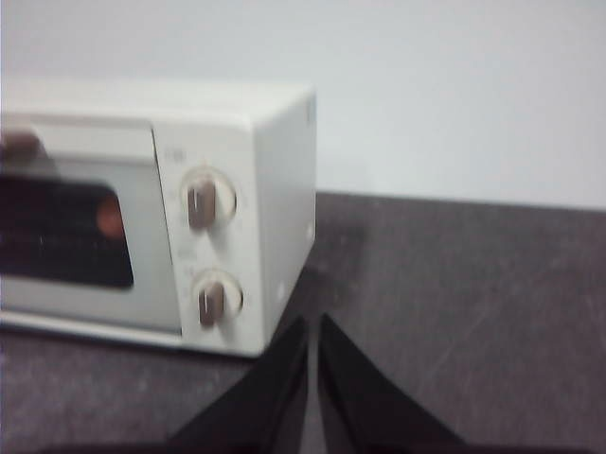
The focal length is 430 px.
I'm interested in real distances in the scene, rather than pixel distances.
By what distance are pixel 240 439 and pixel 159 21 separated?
73.2cm

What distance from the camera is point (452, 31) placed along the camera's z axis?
0.604m

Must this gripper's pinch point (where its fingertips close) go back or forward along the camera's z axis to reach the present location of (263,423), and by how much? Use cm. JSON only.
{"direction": "back", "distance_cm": 5.3}

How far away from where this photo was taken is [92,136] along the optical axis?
0.268 metres

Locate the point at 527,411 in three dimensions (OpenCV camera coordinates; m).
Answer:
(0.156, 0.134, 0.307)

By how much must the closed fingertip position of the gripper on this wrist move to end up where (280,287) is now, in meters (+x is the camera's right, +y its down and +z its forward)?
(-0.025, 0.020, 0.220)

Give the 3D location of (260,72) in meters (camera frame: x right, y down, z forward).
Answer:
(-0.078, -0.241, 0.673)

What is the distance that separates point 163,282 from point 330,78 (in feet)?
1.518

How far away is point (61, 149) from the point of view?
276 mm

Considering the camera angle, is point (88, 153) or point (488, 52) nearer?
point (88, 153)

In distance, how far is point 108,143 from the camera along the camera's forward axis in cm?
26.8

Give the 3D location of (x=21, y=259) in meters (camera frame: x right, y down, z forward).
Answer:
(-0.221, 0.026, 0.327)

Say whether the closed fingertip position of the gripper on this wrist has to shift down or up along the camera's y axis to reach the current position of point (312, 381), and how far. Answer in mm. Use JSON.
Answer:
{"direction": "down", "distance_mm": 90}

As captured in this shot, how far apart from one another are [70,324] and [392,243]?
37.0 cm

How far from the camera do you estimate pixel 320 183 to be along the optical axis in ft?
2.398

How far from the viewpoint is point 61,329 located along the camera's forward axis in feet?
1.127

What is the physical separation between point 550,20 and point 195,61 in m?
0.519

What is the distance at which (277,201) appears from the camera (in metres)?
0.308

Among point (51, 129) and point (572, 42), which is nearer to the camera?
point (51, 129)

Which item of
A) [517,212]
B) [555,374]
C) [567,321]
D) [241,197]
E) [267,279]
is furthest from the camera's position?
[517,212]

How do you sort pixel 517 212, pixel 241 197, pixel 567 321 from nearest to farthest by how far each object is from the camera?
1. pixel 241 197
2. pixel 567 321
3. pixel 517 212

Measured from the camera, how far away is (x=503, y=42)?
599mm

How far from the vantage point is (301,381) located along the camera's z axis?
100 millimetres

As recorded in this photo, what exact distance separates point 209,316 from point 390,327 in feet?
0.597

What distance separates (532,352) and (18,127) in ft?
1.392

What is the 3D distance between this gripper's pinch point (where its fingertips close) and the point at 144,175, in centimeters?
19.4

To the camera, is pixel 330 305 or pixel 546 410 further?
pixel 330 305
